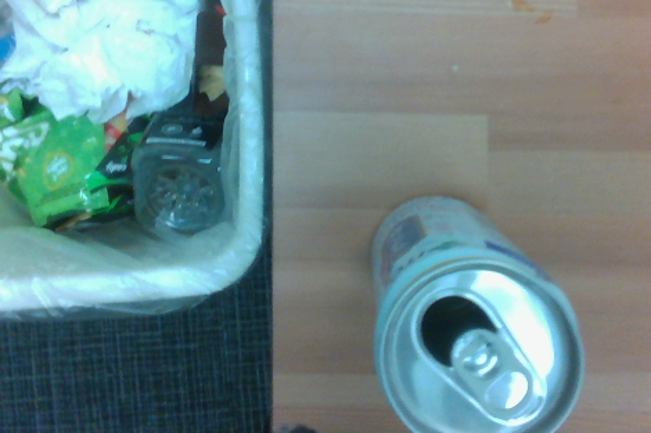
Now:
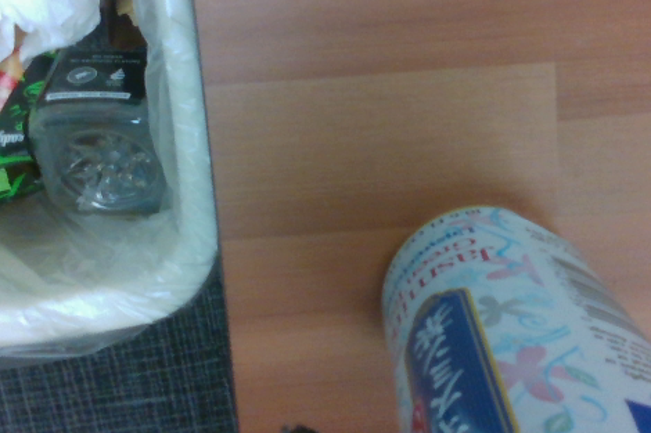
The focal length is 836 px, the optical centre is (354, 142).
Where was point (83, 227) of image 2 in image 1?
[159, 235]
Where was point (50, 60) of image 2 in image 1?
[147, 120]
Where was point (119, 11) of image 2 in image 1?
[200, 90]
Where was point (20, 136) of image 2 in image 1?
[124, 166]
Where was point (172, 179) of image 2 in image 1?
[233, 196]
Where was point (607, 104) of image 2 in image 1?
[517, 143]
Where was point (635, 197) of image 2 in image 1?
[533, 203]
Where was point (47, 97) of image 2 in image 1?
[147, 140]
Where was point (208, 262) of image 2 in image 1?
[253, 251]
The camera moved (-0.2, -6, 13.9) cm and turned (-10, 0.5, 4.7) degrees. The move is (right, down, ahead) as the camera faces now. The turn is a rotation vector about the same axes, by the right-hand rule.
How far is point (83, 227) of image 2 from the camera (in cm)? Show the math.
In image 1: (159, 235)
Lens distortion: small
Corrected for the turn = (159, 235) rotated by (10, -0.5, -4.7) degrees = (155, 105)
Shift in y = 105 - 227 = -122 px
Pixels from centre = 105 - 142 = -37 px
Depth = (focal length × move down - pixels from centre × move ahead) / shift = (836 × (-6) - (-37) × 13.9) / (-122) = (-5016 - (-514.3)) / (-122) = -4501.7 / (-122) = 36.9 cm
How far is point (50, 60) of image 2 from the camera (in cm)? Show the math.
In image 1: (147, 120)
Lens distortion: small
Corrected for the turn = (147, 120) rotated by (10, -0.5, -4.7) degrees = (128, -10)
Shift in x = 128 - 50 = 78 px
Pixels from centre = 128 - 354 = -226 px
Depth = (focal length × move right - pixels from centre × move ahead) / shift = (836 × (-0.2) - (-226) × 13.9) / 78 = (-167.2 - (-3141.4)) / 78 = 2974.2 / 78 = 38.1 cm
